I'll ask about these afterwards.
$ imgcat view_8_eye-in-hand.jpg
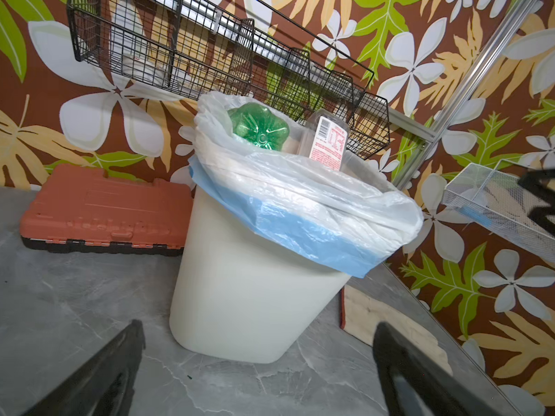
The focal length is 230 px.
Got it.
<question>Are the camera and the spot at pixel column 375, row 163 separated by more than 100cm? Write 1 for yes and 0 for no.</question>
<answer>0</answer>
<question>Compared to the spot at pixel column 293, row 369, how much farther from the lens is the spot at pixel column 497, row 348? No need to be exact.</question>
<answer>It's 26cm farther away.</answer>
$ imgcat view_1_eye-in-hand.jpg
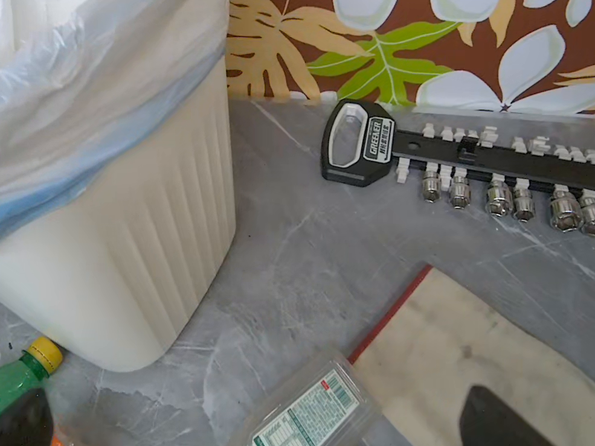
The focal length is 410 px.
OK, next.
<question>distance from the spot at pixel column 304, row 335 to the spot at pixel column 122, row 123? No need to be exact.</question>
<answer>approx 27cm</answer>
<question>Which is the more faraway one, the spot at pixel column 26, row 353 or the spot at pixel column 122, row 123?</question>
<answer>The spot at pixel column 26, row 353 is further.</answer>
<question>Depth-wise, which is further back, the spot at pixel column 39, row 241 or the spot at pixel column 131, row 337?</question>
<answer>The spot at pixel column 131, row 337 is further away.</answer>
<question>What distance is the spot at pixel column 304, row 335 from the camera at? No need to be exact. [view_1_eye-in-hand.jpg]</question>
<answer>That's 39cm.</answer>
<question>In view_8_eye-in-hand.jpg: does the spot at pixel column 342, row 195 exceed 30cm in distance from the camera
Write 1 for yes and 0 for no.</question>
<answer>0</answer>
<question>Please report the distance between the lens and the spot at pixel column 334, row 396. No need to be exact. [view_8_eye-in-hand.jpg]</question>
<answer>Close to 38cm.</answer>
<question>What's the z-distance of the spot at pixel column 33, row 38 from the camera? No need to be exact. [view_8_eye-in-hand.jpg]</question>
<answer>I'd say 34cm.</answer>
